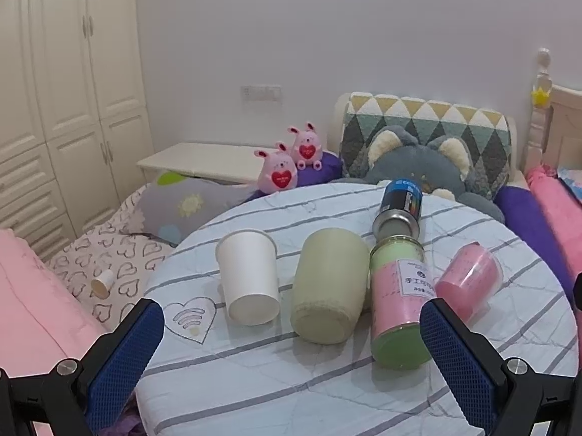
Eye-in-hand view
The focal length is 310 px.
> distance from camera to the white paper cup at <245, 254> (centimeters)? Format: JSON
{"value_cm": 32.0}
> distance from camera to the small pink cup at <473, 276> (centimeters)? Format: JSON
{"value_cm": 27.1}
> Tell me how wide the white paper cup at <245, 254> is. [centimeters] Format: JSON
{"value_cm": 5.7}
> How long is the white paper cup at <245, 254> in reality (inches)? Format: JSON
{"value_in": 4.1}
